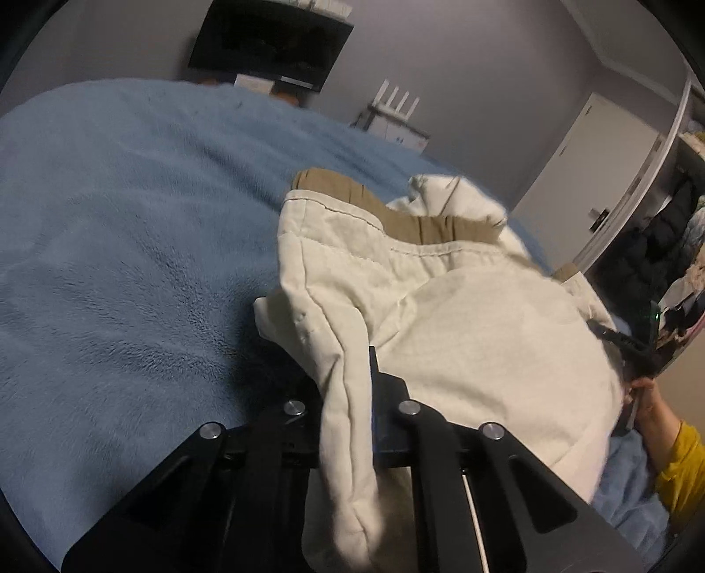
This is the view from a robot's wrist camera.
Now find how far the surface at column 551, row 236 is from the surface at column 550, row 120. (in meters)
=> 1.030 m
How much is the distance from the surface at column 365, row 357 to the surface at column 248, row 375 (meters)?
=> They're about 0.080 m apart.
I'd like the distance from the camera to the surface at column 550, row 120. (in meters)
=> Looks like 1.496 m.
